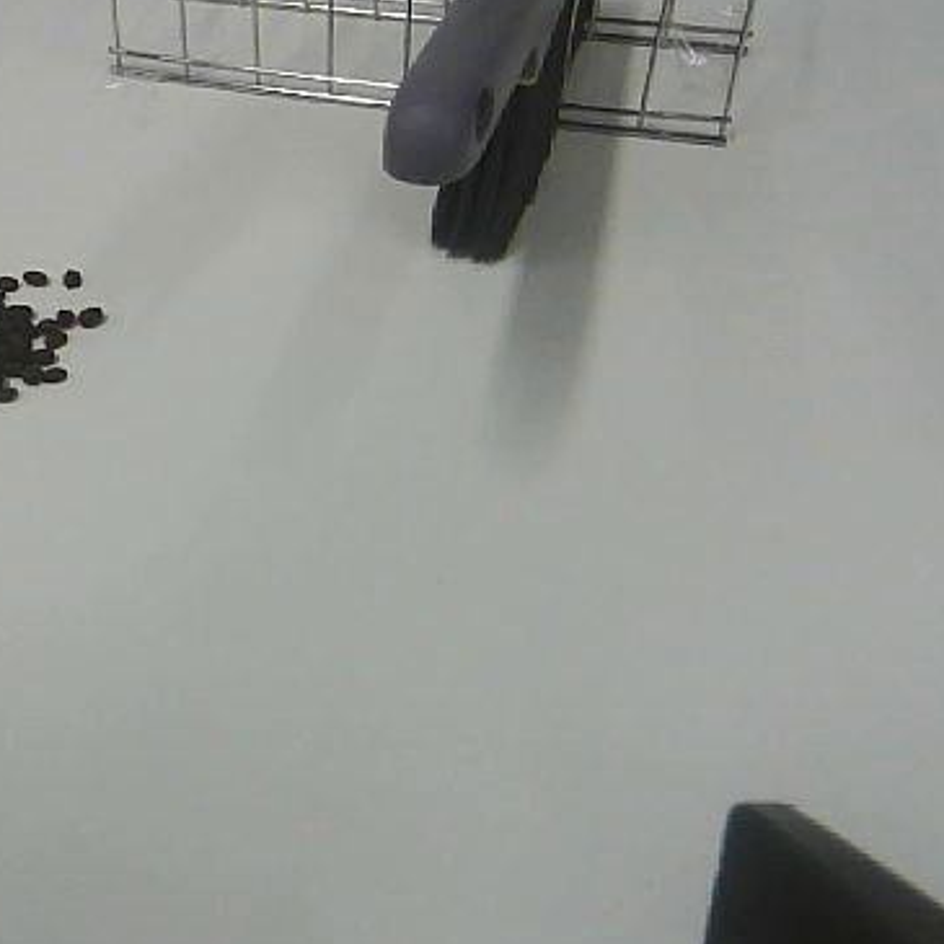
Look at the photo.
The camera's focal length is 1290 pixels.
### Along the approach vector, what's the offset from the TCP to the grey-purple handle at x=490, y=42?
12.4 in

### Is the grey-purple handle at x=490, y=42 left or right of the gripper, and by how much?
2.6 in right

